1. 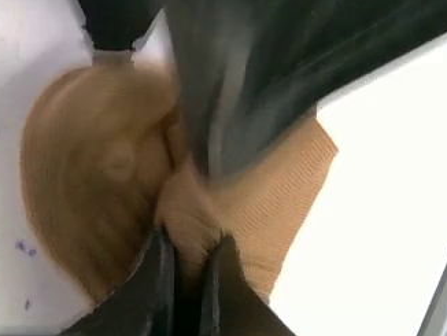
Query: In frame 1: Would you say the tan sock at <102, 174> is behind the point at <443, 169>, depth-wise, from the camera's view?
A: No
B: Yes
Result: A
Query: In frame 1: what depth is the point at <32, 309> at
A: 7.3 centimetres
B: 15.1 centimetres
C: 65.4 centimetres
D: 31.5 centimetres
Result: B
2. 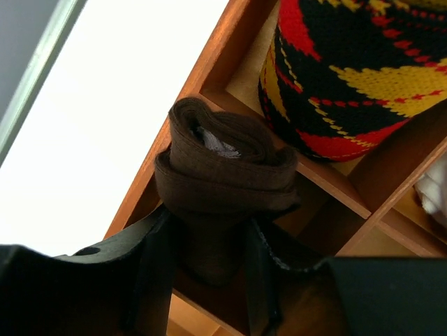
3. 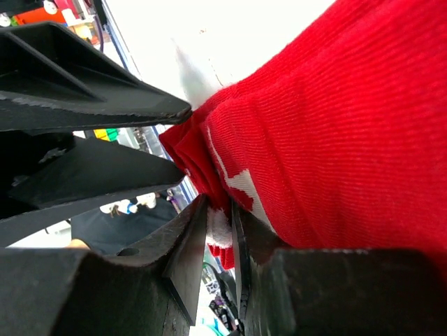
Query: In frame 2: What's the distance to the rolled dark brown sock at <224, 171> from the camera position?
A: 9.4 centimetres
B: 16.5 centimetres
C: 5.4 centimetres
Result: A
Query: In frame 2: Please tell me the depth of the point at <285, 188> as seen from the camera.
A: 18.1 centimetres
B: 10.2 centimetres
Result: B
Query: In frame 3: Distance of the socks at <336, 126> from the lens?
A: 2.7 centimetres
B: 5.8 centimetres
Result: B
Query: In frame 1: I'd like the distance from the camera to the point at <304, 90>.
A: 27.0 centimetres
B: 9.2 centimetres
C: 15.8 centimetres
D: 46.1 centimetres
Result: B
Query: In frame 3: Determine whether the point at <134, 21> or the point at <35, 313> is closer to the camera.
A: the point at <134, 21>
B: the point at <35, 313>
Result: B
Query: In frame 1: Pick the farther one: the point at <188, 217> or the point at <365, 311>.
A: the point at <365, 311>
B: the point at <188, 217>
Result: A
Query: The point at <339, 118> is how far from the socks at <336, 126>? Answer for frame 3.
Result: 0.2 centimetres
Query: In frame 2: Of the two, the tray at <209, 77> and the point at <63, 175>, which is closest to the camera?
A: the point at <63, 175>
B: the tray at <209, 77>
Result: B
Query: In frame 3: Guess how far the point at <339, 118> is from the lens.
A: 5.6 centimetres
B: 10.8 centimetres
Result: A
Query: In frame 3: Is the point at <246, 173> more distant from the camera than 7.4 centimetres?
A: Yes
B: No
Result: A
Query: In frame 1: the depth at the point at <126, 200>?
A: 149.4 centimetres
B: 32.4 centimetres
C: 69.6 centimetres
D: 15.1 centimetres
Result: D
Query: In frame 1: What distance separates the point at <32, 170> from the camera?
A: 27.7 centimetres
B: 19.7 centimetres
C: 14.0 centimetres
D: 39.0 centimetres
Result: C
